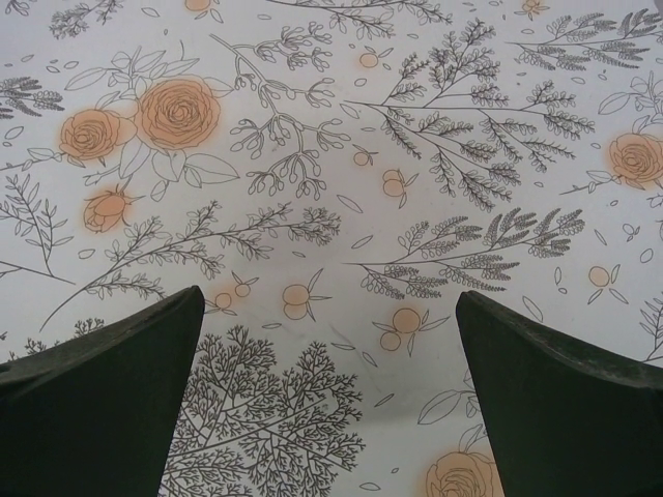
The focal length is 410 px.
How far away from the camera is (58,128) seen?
18.8cm

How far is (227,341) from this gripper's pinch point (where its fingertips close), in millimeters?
49

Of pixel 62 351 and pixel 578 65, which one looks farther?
pixel 578 65

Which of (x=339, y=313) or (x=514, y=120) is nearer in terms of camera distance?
(x=339, y=313)

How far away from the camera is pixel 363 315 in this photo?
17.2 centimetres

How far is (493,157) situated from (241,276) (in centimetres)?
13.0

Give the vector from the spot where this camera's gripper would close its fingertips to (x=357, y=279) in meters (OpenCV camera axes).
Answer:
(0.012, -0.005, 0.027)

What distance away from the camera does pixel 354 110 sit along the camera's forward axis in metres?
0.20

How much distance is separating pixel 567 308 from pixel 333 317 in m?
0.10

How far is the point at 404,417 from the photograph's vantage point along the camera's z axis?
16.2 centimetres

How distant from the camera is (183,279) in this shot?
0.567ft

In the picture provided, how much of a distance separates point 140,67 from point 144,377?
16.0 centimetres

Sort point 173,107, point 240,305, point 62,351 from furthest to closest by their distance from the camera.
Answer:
point 173,107 → point 240,305 → point 62,351

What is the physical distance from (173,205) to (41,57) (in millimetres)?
105

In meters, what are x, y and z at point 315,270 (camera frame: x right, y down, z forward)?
(-0.008, 0.010, 0.176)

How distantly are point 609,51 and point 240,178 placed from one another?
0.667 feet

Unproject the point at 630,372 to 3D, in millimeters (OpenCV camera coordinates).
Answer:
(55, 23, 75)

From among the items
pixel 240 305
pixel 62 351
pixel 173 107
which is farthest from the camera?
pixel 173 107

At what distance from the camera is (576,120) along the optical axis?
0.20 m

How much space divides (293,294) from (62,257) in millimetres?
100

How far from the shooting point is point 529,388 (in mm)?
95

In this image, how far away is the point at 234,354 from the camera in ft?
0.54

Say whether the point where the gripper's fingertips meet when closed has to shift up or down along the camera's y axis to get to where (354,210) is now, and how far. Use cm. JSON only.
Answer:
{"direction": "up", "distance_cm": 3.5}

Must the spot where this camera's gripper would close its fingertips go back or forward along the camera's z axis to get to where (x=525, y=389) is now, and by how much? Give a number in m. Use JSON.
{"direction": "back", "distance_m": 0.053}

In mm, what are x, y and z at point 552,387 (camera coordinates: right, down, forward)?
(46, 30, 85)

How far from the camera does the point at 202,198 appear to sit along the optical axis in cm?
18.2

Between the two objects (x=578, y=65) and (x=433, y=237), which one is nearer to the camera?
(x=433, y=237)
